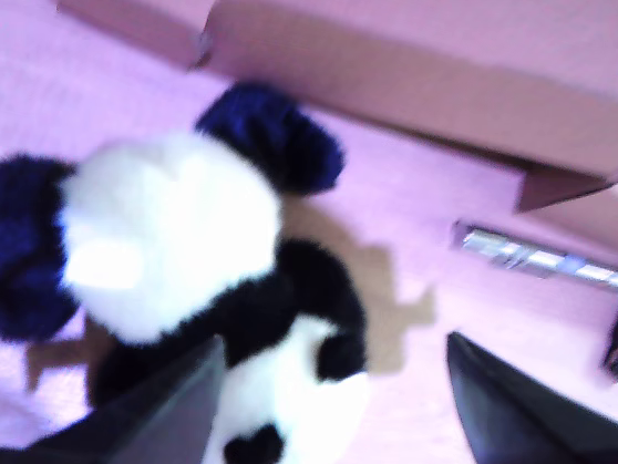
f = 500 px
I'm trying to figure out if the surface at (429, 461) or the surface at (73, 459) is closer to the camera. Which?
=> the surface at (73, 459)
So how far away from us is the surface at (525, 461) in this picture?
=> ~8.9 cm
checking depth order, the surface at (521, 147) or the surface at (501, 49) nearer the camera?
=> the surface at (501, 49)
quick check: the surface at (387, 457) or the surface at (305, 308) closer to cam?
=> the surface at (305, 308)
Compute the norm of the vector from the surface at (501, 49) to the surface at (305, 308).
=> ~12.2 cm
